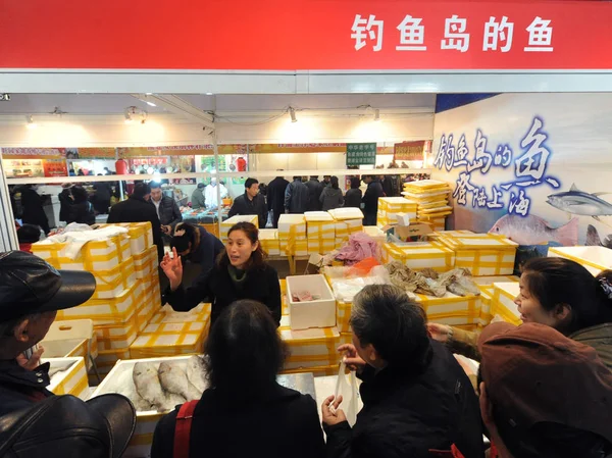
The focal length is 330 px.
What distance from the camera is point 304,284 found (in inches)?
127

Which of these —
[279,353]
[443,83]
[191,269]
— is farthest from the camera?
[191,269]

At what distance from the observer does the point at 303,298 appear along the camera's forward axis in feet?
9.77

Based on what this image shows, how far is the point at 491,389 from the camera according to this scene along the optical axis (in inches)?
33.2

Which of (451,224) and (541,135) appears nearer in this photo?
(541,135)

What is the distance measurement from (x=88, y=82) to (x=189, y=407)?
3.77 ft

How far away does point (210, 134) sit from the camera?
639cm

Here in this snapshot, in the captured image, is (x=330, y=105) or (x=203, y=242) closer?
(x=203, y=242)

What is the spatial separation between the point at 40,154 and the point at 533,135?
848 cm

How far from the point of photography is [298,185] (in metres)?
6.79

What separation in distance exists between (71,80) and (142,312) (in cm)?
226

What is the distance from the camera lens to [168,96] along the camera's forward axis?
3857 millimetres

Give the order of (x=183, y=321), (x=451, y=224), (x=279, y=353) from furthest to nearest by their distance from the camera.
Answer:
(x=451, y=224) > (x=183, y=321) > (x=279, y=353)

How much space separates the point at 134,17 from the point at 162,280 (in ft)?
11.3

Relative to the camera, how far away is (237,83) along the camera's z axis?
120 cm

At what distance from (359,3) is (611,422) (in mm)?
1425

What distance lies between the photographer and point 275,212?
23.6ft

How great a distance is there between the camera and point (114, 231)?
265cm

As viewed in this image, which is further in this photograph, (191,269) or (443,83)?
(191,269)

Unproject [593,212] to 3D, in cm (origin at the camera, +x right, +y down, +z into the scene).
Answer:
(255, -14, 289)

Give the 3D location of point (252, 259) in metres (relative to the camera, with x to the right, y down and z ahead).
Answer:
(-0.37, 0.21, 2.24)

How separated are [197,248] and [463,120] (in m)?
4.47

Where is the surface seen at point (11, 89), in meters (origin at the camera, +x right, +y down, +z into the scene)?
(-1.03, -0.49, 1.14)
